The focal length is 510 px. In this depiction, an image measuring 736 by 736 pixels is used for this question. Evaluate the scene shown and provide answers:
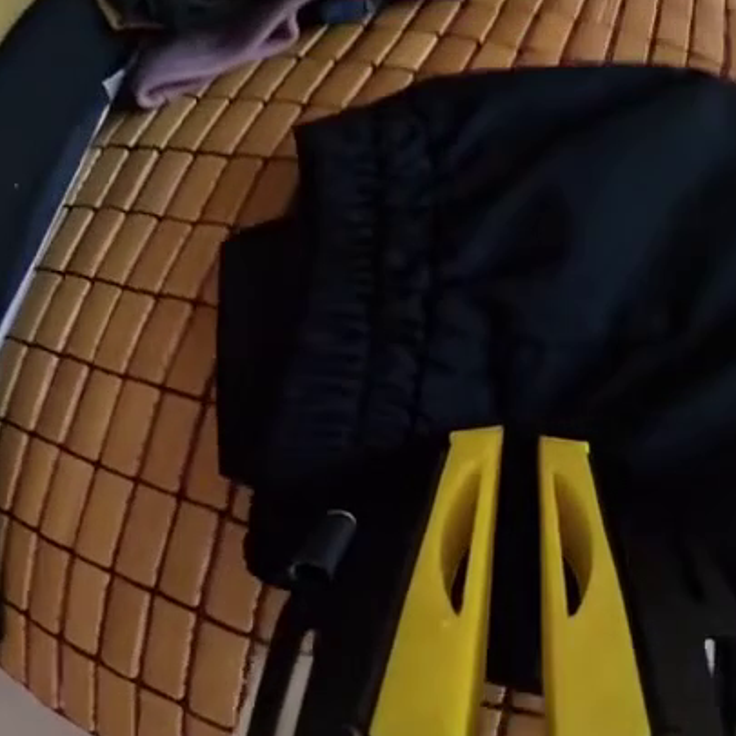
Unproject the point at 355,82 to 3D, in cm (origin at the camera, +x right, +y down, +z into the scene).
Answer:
(-1.5, -15.6, 26.5)

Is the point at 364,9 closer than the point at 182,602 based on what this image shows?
No

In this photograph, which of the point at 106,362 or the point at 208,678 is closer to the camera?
the point at 208,678

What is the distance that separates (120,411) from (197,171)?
0.416ft

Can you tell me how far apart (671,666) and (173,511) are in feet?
0.63

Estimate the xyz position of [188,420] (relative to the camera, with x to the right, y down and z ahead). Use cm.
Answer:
(-7.6, 2.0, 21.4)

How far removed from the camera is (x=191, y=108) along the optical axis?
284 millimetres

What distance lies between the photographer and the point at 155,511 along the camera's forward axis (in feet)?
0.67

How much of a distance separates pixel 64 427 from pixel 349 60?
9.47 inches

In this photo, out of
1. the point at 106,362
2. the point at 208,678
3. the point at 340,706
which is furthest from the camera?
the point at 106,362

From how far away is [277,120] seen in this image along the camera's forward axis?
263 mm

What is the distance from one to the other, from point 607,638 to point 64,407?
0.25m

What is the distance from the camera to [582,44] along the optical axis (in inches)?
10.01

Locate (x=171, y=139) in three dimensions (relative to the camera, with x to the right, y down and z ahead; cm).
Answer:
(-11.7, -12.9, 27.6)

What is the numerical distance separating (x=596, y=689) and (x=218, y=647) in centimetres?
16.8

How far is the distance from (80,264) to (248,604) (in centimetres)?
19.4

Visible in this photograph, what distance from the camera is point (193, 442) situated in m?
0.21

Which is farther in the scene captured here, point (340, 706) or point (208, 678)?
point (208, 678)

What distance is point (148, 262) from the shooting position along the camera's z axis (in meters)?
0.25

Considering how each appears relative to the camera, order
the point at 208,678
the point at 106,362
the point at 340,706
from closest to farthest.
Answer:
the point at 340,706
the point at 208,678
the point at 106,362

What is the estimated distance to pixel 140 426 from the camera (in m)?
0.22

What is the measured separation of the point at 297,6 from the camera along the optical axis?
24.2cm

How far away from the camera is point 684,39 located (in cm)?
24.7
